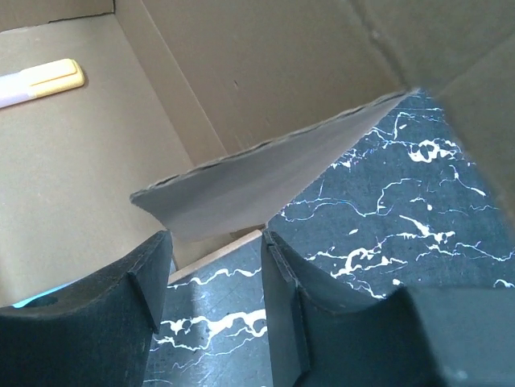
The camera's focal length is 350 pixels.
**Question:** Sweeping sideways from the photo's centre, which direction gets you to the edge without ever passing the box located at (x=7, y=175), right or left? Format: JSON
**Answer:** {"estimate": "right"}

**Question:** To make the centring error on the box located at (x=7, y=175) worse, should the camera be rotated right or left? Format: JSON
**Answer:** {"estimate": "right"}

